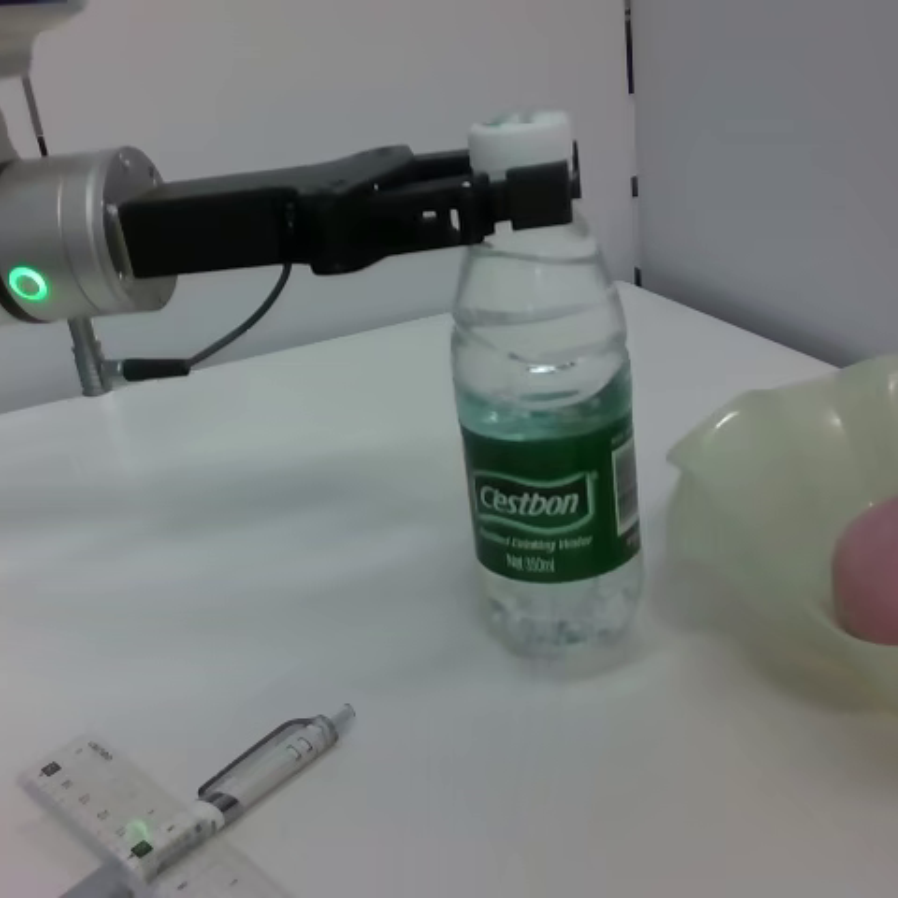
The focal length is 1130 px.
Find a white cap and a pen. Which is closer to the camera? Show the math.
White cap: at (526, 139), depth ≈ 33.7 cm
Pen: at (294, 743), depth ≈ 37.7 cm
Compare the depths: 33.7 < 37.7
Closer to the camera: white cap
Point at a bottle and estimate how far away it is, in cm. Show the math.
Location: (543, 382)
Opposite edges: (526, 230), (573, 652)
Span in the image = √((573 - 526)² + (652 - 230)²) = 425 px
Actual span ≈ 14.6 cm
Distance from the camera = focal length · actual span / span in the image = 1130 · 14.6 / 425 = 38.8 cm
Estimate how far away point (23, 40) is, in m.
0.384
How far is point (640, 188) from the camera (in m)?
0.830
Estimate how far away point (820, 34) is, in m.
0.604
